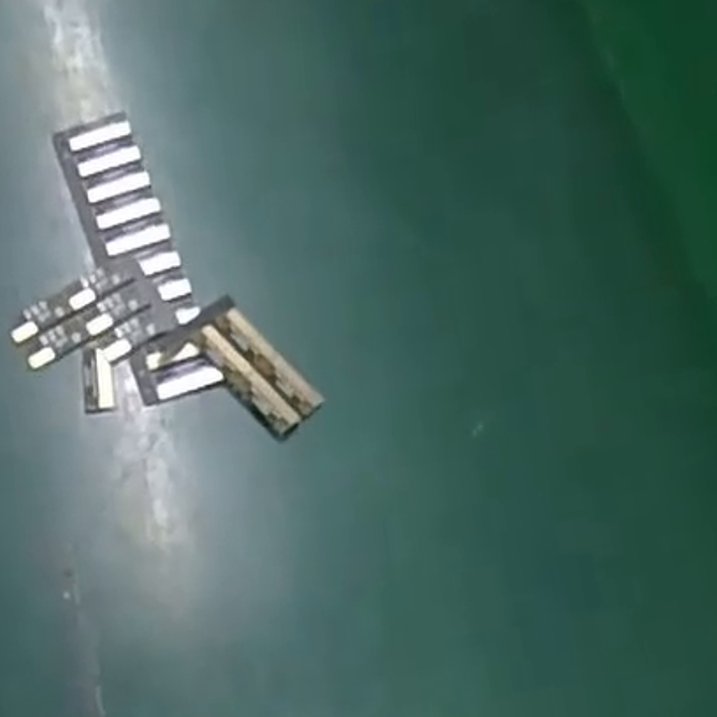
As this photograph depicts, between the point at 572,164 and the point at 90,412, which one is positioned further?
the point at 572,164

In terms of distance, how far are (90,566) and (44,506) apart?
2.2cm

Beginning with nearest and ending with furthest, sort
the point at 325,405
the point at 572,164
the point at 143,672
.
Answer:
the point at 143,672, the point at 325,405, the point at 572,164

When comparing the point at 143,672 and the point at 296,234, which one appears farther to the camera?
the point at 296,234

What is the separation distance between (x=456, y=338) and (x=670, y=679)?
11.1 centimetres

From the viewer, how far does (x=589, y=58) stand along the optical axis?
0.416 meters

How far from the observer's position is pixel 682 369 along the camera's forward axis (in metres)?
0.374

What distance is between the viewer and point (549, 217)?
0.373 m

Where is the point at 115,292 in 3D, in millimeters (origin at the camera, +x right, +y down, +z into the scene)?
(-73, -20, 347)

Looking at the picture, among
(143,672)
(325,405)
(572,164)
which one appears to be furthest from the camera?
(572,164)

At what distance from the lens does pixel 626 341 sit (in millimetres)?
366

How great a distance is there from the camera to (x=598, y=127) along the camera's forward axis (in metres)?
0.405

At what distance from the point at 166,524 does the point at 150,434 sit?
0.027m

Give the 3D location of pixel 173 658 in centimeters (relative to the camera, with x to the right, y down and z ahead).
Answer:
(-5.0, 8.1, 31.1)

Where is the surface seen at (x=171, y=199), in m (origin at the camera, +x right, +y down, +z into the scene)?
(-0.059, -0.050, 0.364)

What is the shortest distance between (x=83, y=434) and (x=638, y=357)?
0.556 ft

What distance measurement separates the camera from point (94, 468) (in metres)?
0.328

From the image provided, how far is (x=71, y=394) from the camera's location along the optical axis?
0.335 metres

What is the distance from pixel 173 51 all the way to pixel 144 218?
0.063 meters

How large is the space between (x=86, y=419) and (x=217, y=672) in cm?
8.1

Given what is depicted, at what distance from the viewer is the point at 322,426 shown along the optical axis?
0.341m

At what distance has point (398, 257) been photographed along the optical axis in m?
0.357
